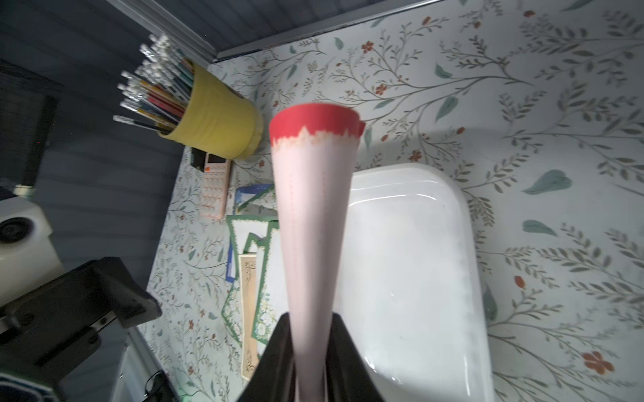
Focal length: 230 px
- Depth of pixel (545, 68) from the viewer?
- Approximately 8.6 inches.
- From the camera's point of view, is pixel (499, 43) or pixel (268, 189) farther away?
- Pixel (268, 189).
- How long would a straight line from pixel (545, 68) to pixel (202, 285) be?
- Approximately 23.4 inches.
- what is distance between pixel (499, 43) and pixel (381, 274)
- Approximately 10.6 inches.
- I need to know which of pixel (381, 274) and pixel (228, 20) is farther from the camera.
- Pixel (228, 20).
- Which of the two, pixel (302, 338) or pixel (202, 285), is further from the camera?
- Pixel (202, 285).
